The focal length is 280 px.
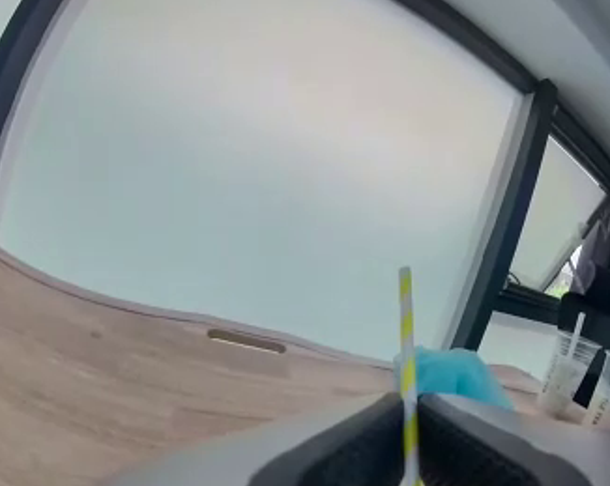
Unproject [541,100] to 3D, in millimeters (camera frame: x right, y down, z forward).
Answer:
(831, -568, 737)

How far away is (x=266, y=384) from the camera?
0.33 metres

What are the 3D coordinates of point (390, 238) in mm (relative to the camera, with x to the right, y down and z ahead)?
(255, -16, 834)

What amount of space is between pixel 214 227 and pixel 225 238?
41mm

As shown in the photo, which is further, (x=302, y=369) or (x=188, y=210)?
(x=188, y=210)

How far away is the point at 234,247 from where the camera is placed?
789mm

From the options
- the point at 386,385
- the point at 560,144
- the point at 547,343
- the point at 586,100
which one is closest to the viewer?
the point at 386,385

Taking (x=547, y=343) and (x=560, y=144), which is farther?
(x=547, y=343)

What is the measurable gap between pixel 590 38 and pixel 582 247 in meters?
1.19

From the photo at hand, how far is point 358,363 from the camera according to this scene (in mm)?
442

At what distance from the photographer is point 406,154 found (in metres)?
0.81

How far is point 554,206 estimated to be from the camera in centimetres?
100.6

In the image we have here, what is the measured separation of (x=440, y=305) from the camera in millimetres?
888

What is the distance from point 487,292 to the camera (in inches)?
31.28

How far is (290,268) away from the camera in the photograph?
813 millimetres

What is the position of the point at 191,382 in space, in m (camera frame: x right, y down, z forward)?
(-0.130, 0.146, 0.299)

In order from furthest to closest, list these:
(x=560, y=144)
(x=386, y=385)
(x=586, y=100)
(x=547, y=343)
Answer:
(x=547, y=343), (x=560, y=144), (x=586, y=100), (x=386, y=385)

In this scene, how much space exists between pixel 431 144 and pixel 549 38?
0.55 meters

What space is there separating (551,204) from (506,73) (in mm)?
687

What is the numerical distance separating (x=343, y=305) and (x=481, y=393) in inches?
22.33

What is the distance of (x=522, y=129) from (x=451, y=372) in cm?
99.0

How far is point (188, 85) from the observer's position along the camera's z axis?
0.72 meters

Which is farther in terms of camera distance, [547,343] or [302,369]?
[547,343]
